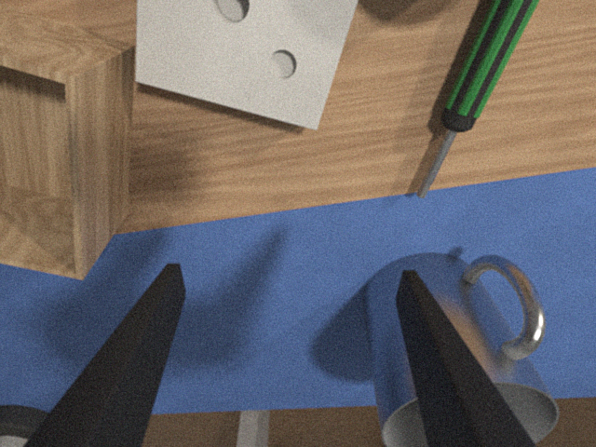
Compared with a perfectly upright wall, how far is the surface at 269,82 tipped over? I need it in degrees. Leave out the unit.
90
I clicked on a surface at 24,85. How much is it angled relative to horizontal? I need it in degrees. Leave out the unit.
0
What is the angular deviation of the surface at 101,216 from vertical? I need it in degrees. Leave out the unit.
0
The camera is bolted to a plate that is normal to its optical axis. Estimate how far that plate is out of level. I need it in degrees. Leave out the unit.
36
